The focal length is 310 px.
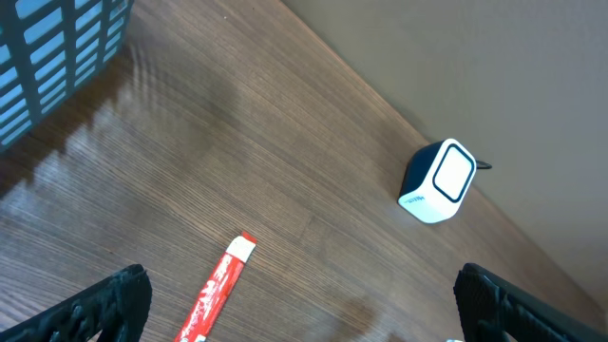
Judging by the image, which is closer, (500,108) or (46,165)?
(46,165)

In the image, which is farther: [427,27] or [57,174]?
[427,27]

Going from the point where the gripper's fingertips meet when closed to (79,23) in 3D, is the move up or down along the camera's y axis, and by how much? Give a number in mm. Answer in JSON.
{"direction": "up", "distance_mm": 132}

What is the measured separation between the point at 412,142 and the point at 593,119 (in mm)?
263

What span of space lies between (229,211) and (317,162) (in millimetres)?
154

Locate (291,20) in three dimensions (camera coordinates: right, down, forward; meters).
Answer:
(-0.022, -0.250, 0.507)

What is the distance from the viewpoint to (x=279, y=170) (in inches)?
16.53

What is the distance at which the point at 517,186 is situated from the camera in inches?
24.50

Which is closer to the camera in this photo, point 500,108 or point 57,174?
point 57,174

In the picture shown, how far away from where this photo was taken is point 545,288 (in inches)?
28.08

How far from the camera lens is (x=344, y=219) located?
1.496ft

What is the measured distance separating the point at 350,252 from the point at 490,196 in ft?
1.38

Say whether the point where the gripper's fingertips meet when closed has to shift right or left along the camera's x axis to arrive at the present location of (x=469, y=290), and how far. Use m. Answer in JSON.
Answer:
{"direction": "right", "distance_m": 0.048}

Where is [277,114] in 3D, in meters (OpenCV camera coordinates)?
(-0.038, -0.082, 0.443)

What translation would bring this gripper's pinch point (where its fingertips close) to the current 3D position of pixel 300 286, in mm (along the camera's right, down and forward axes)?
(-4, 112, 296)

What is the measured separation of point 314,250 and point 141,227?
213mm

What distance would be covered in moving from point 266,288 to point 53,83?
28.6cm

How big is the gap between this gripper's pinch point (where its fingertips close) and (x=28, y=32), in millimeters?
194

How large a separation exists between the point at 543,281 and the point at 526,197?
246mm

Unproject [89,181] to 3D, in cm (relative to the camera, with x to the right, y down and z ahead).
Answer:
(-21.2, 1.0, 30.2)

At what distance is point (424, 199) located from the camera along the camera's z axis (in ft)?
1.60

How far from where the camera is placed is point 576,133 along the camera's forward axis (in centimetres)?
48.6

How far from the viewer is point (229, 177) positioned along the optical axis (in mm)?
380

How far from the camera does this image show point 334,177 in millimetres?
468

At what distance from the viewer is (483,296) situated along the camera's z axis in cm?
8.1

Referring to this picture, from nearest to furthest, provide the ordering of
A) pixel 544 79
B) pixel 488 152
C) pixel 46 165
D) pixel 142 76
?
pixel 46 165 < pixel 142 76 < pixel 544 79 < pixel 488 152

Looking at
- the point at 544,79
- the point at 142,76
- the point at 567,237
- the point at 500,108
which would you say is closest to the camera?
the point at 142,76
